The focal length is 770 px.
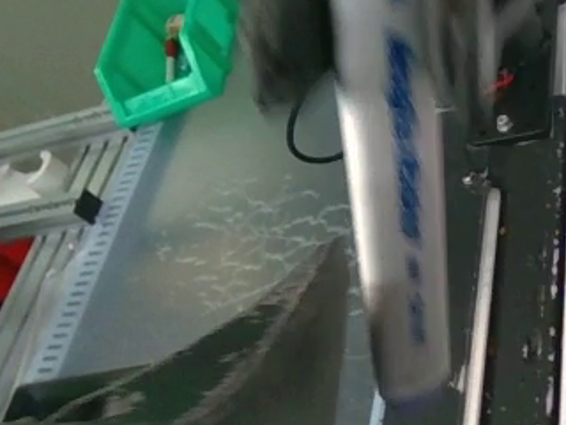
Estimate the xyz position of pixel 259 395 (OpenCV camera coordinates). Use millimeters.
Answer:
(-2, 19, 85)

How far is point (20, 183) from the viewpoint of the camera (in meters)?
0.97

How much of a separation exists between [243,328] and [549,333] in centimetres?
42.3

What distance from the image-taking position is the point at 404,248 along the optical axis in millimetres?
107

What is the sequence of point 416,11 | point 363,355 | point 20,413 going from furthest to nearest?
point 20,413 → point 363,355 → point 416,11

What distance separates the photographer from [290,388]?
0.321 ft

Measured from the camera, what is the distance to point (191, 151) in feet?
2.72

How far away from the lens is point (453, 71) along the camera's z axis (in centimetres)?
9.5

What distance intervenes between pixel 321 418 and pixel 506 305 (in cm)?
42.2

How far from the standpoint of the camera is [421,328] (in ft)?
0.38

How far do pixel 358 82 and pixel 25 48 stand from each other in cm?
159.2

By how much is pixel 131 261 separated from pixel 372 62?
70.8 centimetres

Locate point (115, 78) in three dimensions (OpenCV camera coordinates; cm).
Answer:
(-17.0, -14.4, 87.6)

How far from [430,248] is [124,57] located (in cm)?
82.8

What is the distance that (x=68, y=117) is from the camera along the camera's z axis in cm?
98.5

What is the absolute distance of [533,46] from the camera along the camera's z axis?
0.62 m

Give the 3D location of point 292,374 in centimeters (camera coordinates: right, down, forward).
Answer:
(0.2, 2.0, 9.8)

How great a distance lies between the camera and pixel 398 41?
0.296 feet

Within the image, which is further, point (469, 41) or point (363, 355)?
point (363, 355)

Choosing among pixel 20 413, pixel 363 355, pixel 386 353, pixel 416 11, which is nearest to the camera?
pixel 416 11

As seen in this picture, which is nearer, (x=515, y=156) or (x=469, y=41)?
(x=469, y=41)

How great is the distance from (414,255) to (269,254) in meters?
0.57
